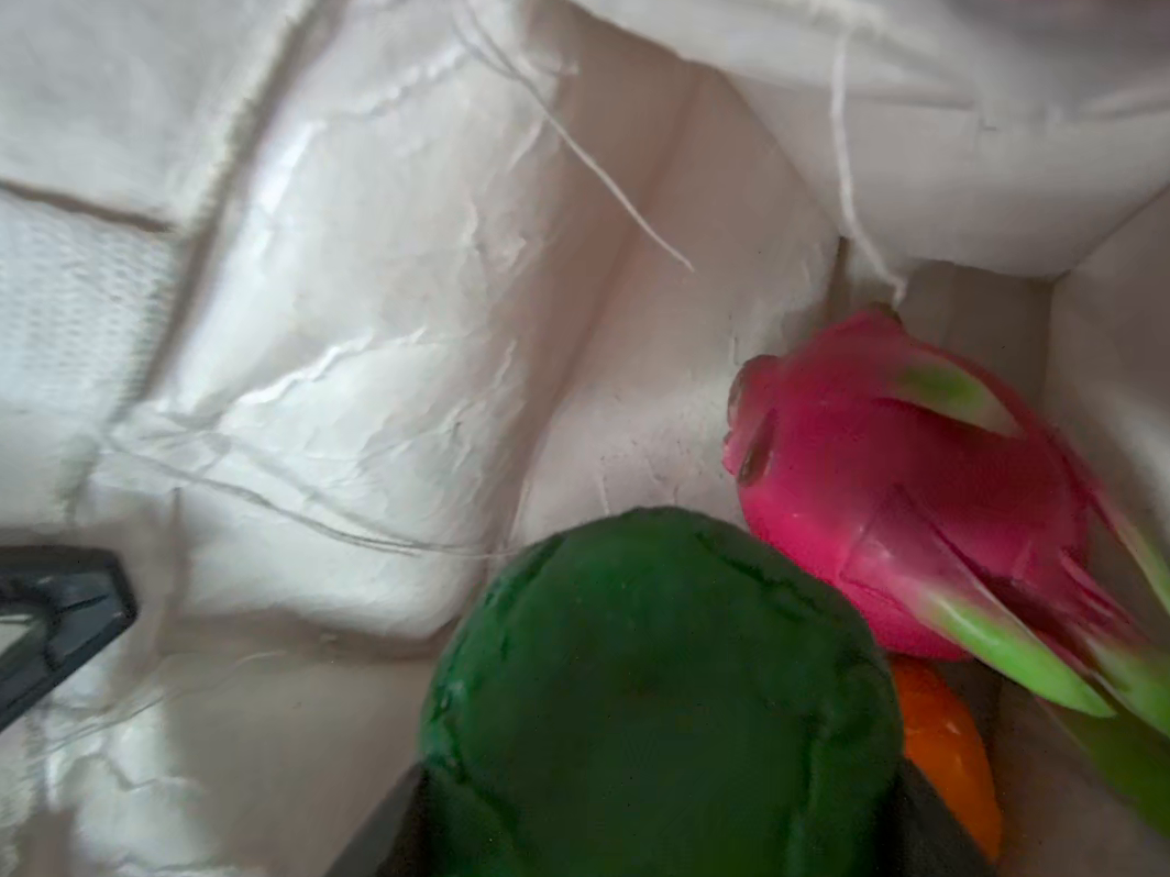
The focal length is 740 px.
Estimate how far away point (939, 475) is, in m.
0.184
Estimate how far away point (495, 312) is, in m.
0.135
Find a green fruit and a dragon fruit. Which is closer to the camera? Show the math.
Green fruit: pixel (653, 752), depth ≈ 8.2 cm
Dragon fruit: pixel (881, 480), depth ≈ 18.9 cm
Depths: 8.2 < 18.9
Answer: green fruit
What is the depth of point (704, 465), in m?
0.263
